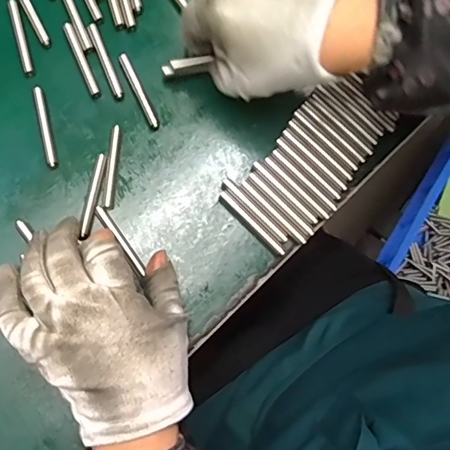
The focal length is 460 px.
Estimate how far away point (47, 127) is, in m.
0.324
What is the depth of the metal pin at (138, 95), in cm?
33.1
